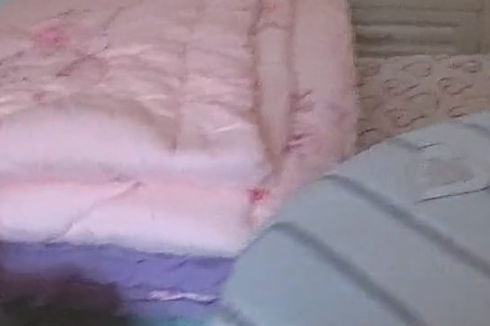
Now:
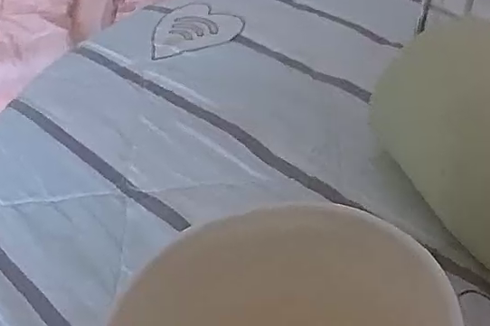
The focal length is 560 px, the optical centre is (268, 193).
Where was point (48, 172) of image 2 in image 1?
[344, 307]
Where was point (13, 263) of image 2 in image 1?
out of view
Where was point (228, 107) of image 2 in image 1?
out of view
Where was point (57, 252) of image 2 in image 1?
out of view
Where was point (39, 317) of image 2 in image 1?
out of view
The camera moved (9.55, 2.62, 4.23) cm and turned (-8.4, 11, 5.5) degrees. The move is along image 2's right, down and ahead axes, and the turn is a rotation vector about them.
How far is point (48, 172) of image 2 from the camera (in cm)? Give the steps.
Match in image 1: (344, 307)
Lens distortion: too large to triangulate
Depth by eye ≈ 26.1 cm
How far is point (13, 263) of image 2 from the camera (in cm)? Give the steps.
Match in image 1: out of view, so can't triangulate
Depth by eye ≈ 22.2 cm
